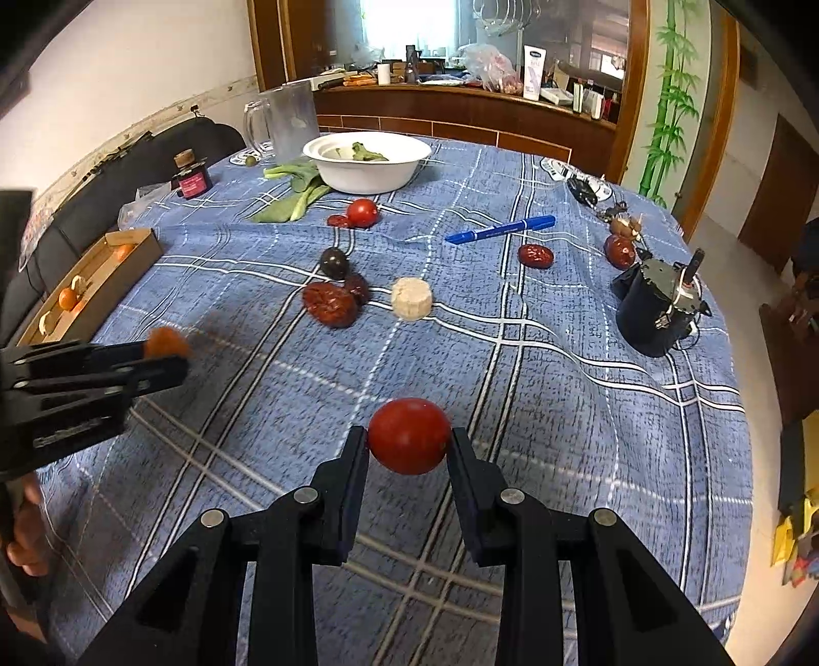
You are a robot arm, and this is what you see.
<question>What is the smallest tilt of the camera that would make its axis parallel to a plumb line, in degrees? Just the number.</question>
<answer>40</answer>
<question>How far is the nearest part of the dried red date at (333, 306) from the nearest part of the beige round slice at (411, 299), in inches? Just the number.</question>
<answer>1</answer>
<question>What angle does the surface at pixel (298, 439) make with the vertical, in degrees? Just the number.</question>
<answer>90</answer>
